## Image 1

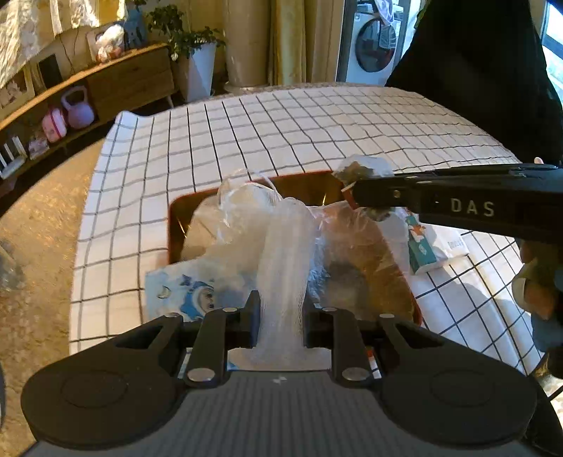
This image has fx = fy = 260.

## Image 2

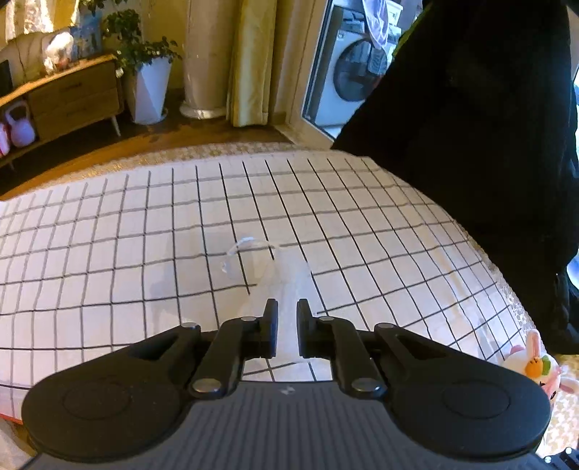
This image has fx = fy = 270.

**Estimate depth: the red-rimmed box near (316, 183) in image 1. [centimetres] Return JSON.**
{"result_cm": 27.0}

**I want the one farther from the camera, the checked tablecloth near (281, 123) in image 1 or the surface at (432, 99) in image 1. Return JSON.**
{"result": "surface at (432, 99) in image 1"}

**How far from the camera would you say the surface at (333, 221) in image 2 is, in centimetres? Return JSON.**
{"result_cm": 36.9}

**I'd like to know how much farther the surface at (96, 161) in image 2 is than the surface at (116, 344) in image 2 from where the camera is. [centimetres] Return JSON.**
{"result_cm": 85.4}

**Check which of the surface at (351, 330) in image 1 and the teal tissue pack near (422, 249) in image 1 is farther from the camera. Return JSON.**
{"result": "teal tissue pack near (422, 249) in image 1"}

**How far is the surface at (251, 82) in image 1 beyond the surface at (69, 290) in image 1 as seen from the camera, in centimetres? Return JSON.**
{"result_cm": 128.2}

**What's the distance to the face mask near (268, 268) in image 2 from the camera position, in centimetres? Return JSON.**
{"result_cm": 30.3}

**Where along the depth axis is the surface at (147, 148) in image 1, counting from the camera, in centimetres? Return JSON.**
{"result_cm": 39.4}

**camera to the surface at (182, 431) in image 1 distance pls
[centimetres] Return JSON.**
{"result_cm": 3.8}

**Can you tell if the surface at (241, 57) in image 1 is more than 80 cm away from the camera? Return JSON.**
{"result": true}

